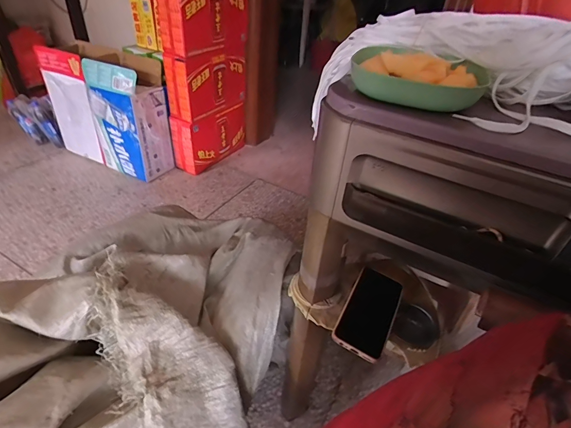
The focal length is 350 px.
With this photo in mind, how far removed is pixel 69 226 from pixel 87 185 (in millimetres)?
287

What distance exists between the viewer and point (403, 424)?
0.20 metres

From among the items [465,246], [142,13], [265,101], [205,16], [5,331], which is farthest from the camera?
[265,101]

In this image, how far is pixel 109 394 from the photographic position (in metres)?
0.63

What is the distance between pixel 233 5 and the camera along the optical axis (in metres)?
1.50

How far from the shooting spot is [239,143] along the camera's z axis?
6.409 ft

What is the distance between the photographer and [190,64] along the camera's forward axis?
1417mm

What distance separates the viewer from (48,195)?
4.872ft

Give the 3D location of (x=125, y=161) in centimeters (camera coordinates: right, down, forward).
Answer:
(-74.1, -24.5, 160.7)

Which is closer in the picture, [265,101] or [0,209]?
[0,209]

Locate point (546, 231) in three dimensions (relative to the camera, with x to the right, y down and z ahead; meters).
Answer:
(0.242, 0.016, 0.321)

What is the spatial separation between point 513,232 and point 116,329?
2.094 ft

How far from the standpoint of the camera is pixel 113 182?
1596 mm

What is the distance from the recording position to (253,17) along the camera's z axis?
5.253ft

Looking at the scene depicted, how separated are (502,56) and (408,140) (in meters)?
0.16

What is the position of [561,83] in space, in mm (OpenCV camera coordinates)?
(293, -139, 368)

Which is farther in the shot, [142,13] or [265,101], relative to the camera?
[265,101]

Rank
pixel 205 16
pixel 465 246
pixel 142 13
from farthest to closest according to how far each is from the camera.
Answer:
pixel 142 13 → pixel 205 16 → pixel 465 246

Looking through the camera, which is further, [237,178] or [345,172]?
[237,178]

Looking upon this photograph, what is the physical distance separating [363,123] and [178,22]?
4.008ft

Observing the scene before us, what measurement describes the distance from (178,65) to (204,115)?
256mm

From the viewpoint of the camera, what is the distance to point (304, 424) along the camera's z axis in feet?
2.77

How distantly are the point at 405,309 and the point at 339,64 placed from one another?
0.42m
